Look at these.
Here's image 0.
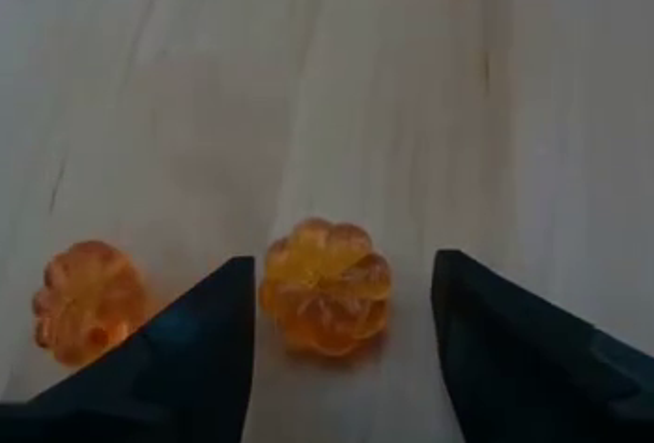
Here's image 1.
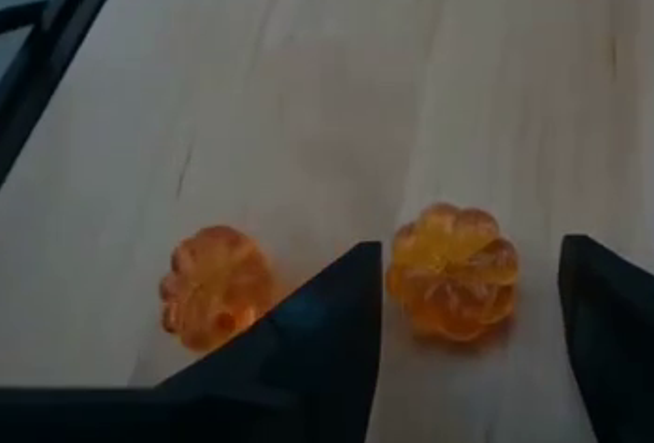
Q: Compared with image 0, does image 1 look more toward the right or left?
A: Left.
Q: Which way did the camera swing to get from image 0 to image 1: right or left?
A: Left.
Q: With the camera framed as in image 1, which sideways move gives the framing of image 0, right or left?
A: Right.
